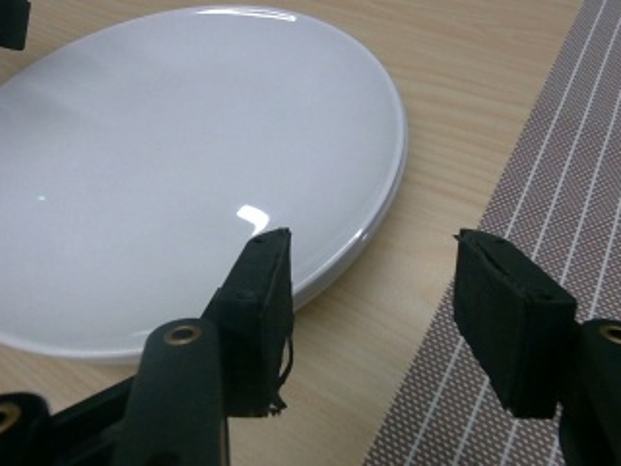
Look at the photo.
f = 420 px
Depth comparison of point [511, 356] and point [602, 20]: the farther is point [602, 20].
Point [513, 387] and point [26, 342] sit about 5.4 inches from each other.
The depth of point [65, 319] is 6.2 inches.
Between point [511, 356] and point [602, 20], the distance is 11.1 inches.
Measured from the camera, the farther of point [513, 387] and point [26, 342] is point [26, 342].
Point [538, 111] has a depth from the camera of 8.3 inches.
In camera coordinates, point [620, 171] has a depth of 7.3 inches.
